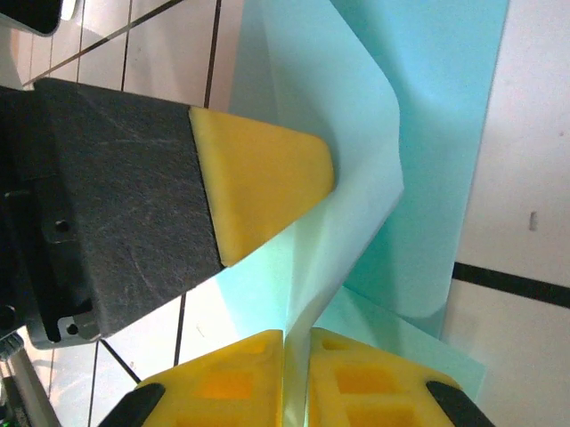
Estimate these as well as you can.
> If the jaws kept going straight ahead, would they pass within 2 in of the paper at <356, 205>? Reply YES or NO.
YES
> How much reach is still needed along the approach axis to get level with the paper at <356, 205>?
2.0 cm
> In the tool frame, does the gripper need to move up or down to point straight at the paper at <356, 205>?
up
